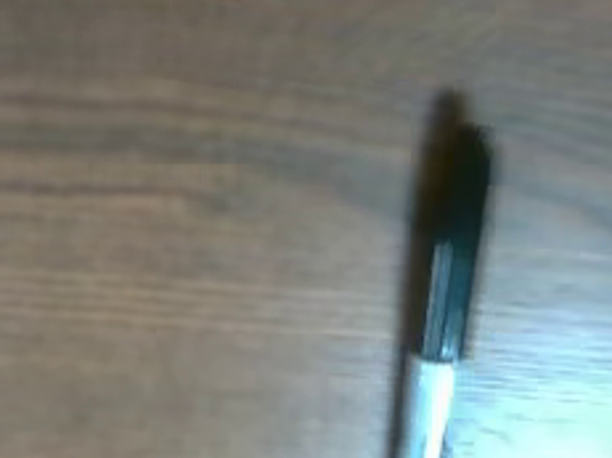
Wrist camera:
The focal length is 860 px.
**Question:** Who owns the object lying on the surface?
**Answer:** The photo can't show who owns it, so I can't tell.

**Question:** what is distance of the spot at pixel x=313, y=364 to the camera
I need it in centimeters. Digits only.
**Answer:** 20.0

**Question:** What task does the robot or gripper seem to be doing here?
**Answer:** It seems to be approaching a pen-like object on a wooden surface, perhaps to pick it up.

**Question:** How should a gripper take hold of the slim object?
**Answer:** Gently, across its narrow width

